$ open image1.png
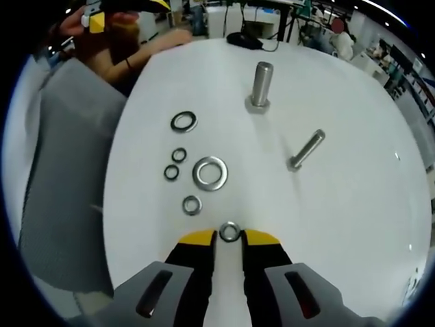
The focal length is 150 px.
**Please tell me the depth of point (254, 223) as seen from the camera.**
About 0.123 m

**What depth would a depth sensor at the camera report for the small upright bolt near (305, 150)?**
About 0.113 m

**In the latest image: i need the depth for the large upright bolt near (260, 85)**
About 0.143 m

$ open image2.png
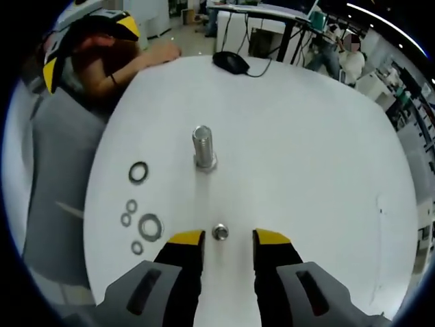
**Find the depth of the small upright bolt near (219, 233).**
About 0.156 m

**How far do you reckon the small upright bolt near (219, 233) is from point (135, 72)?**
About 0.469 m

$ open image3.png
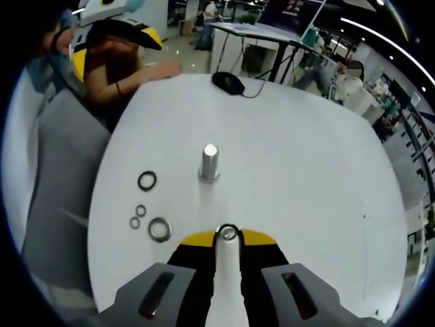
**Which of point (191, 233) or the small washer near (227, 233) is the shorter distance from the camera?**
The small washer near (227, 233)

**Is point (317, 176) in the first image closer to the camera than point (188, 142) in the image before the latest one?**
Yes

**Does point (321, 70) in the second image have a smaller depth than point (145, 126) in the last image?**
No

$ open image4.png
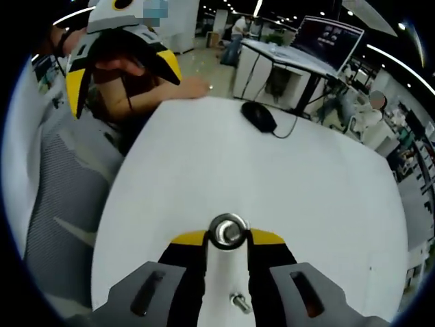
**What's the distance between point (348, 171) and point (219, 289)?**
About 0.436 m

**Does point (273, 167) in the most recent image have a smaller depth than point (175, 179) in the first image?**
No

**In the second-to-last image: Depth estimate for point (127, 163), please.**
About 0.227 m

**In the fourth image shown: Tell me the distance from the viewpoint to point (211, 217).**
About 0.205 m

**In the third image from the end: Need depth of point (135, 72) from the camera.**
About 0.324 m

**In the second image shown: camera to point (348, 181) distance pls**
About 0.184 m

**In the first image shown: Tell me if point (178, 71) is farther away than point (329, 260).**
Yes

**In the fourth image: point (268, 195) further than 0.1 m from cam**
Yes

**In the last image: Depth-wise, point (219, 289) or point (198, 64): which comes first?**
Point (219, 289)

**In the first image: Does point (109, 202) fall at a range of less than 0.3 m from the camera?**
Yes

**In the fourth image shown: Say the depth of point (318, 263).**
About 0.160 m

